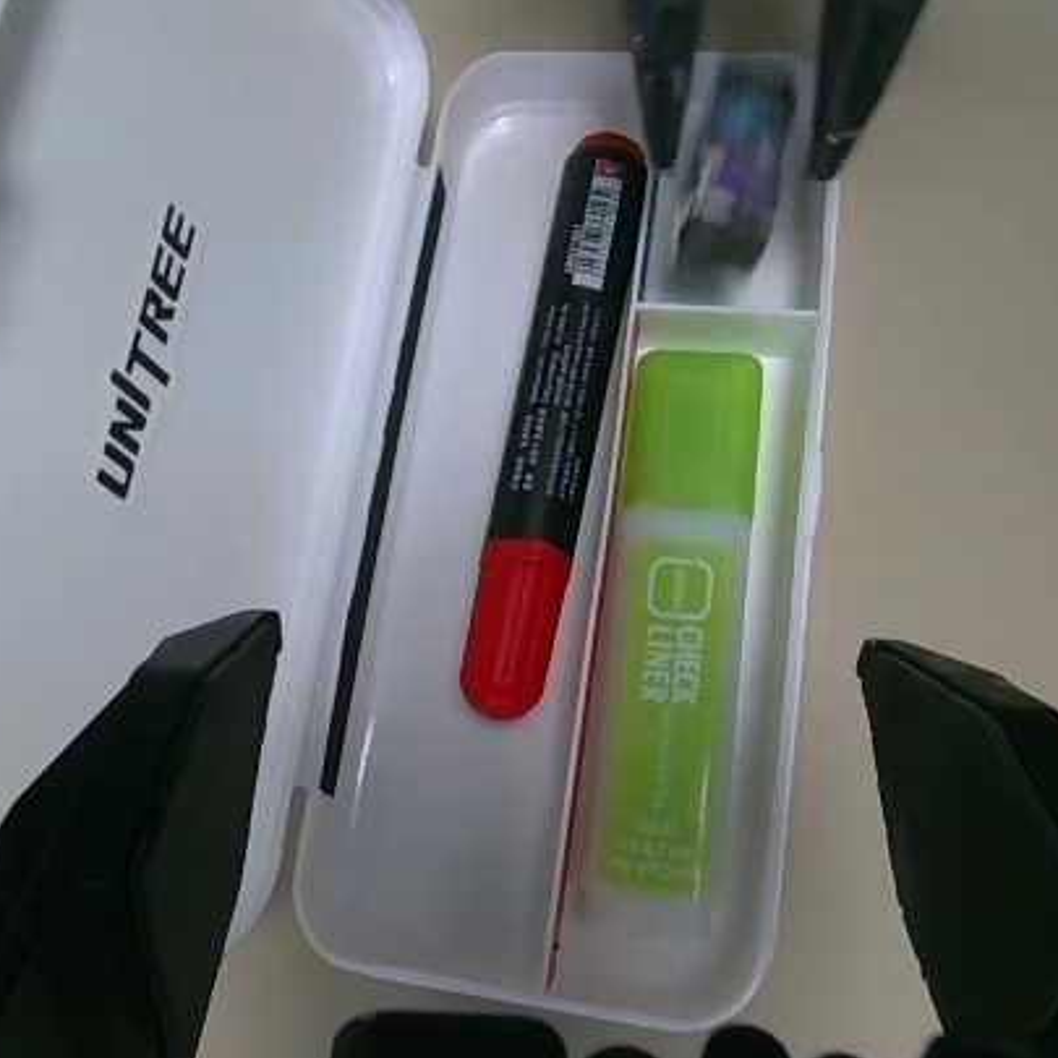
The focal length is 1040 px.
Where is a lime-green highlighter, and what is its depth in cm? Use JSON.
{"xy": [680, 623], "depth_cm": 19.1}
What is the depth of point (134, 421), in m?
0.176
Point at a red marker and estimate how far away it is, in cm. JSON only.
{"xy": [539, 437], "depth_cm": 20.2}
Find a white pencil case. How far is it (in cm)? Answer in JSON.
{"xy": [56, 515], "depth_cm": 16.4}
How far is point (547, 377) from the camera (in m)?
0.205
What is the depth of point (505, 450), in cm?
20.6
